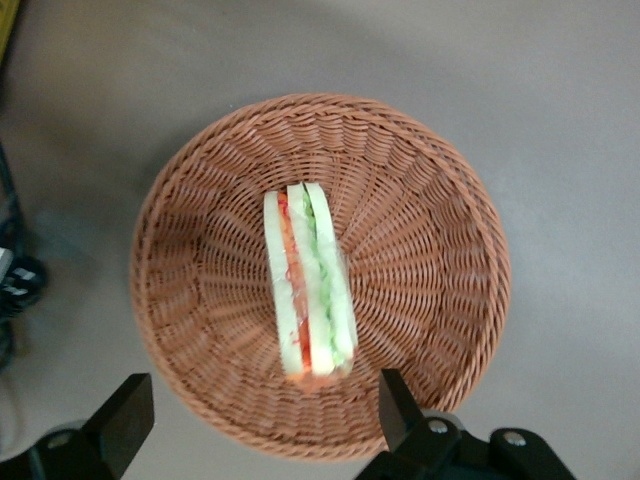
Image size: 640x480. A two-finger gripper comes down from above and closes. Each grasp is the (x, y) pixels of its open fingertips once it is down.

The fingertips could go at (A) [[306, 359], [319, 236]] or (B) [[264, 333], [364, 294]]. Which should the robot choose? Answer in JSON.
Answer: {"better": "B", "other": "finger_hits_object"}

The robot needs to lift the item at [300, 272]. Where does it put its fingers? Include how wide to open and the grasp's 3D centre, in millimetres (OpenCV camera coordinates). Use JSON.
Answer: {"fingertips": [[251, 312], [376, 286]], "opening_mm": 85, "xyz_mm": [-7, 36, 257]}

